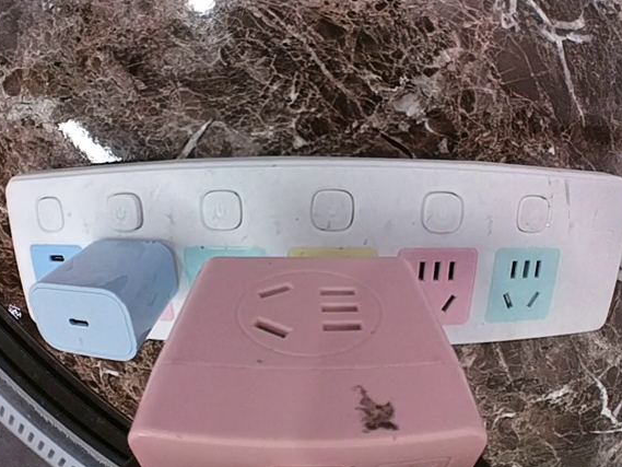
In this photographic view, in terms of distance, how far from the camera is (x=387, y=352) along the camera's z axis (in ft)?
0.22

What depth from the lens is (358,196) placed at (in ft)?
0.45

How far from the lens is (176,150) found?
0.533 feet

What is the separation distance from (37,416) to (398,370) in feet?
0.94

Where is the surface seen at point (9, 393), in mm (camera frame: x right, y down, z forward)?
(-231, 122, 204)

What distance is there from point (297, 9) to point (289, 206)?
0.292ft

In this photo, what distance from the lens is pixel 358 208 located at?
0.450ft

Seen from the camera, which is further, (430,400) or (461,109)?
(461,109)

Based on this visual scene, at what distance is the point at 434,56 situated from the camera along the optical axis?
0.15 m

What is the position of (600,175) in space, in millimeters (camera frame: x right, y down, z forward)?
(129, -26, 132)

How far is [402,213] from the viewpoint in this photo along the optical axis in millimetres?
137

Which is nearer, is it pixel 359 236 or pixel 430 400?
pixel 430 400

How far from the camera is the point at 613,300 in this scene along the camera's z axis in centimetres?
17.7

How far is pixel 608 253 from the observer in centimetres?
13.8

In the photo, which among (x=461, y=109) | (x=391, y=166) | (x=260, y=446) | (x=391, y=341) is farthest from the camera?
(x=461, y=109)

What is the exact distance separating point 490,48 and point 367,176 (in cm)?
9.2

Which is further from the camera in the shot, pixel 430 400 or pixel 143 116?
pixel 143 116

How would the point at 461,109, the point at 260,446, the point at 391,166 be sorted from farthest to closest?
the point at 461,109 > the point at 391,166 > the point at 260,446

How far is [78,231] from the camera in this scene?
142mm

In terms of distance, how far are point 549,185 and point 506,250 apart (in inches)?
1.30

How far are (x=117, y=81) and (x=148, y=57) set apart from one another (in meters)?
0.02

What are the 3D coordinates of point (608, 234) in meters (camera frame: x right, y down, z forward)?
(0.138, 0.000, 0.136)

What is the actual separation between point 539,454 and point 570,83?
0.25 m
